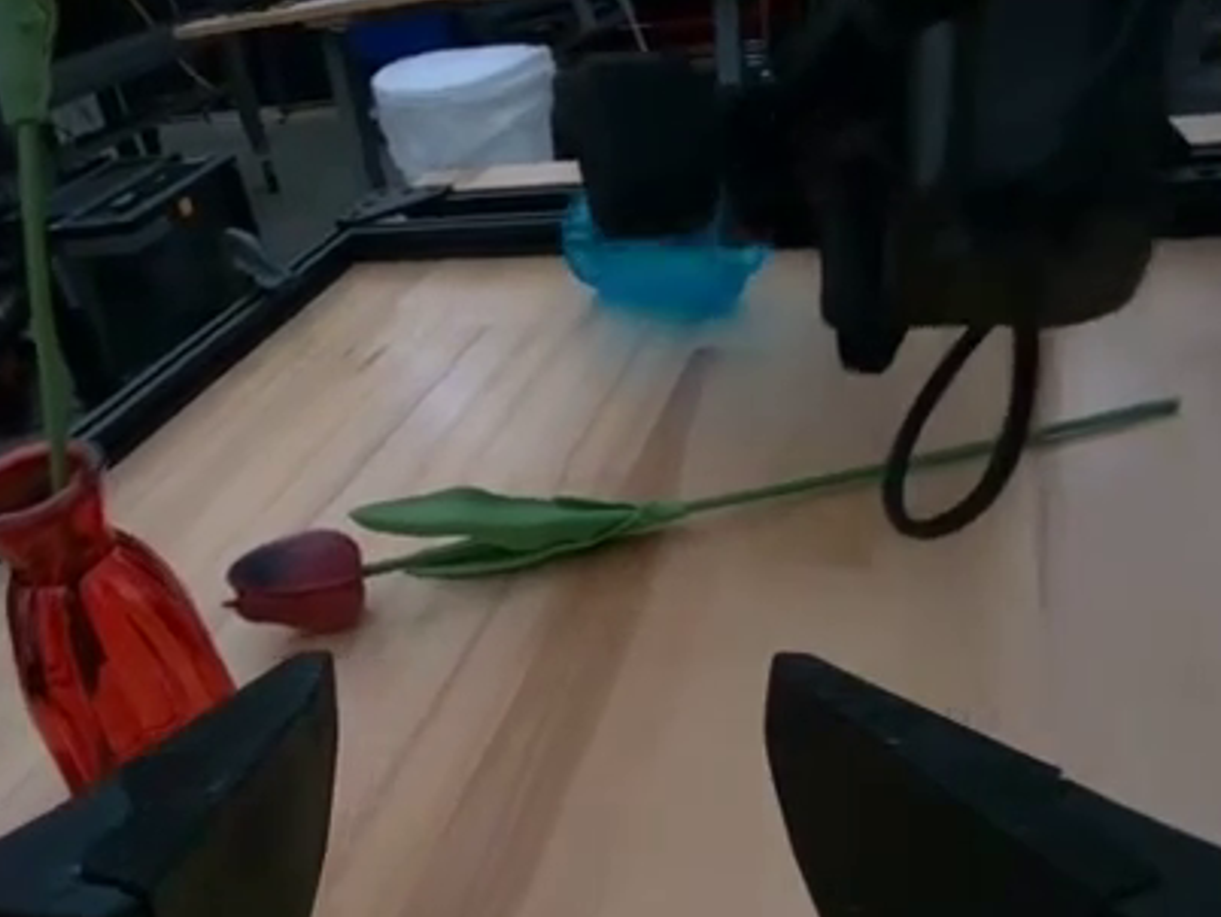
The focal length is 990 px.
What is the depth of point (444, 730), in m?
0.288
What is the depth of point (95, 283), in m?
2.101
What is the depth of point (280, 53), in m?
3.546
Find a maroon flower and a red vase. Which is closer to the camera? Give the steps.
Maroon flower: pixel (308, 575), depth ≈ 32.0 cm
Red vase: pixel (92, 636), depth ≈ 24.1 cm
Compare the depths: 24.1 < 32.0
Answer: red vase
